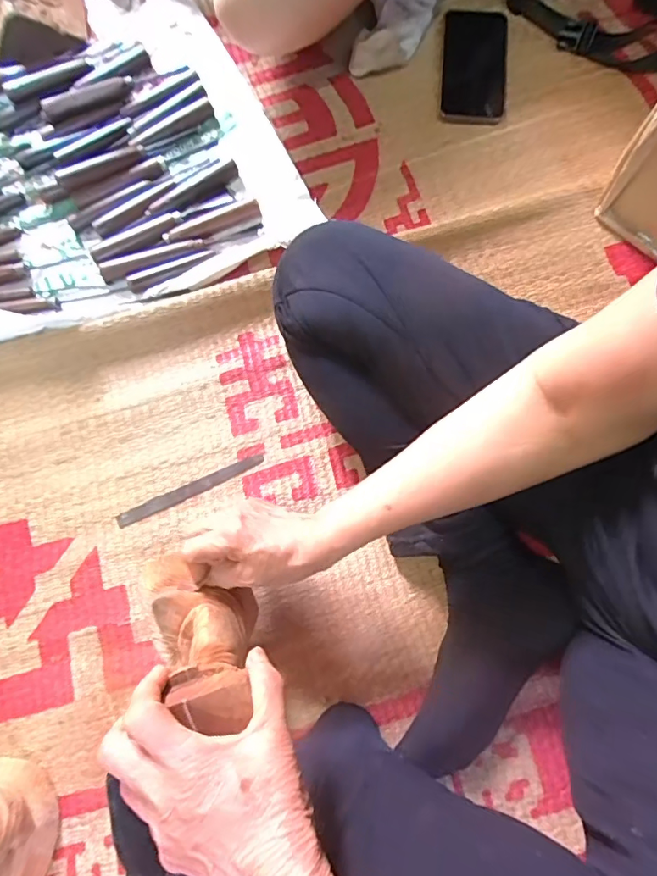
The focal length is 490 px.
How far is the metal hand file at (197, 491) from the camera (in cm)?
51.9
